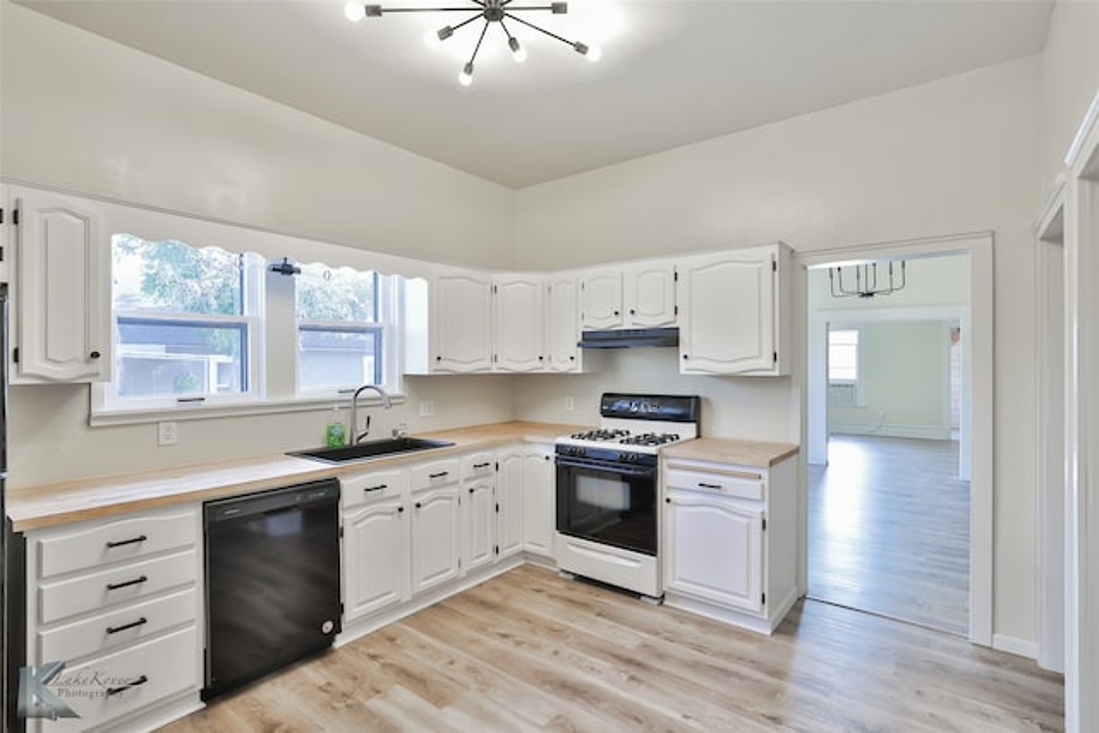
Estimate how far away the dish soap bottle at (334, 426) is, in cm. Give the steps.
Endpoints: (336, 405), (336, 447)
Real span ≈ 26.0 cm
Span in pixels = 447 - 405 = 42 px
Focal length ≈ 550 px
Depth = focal length · real span / span in pixels = 550 · 26.0 / 42 = 340.5 cm
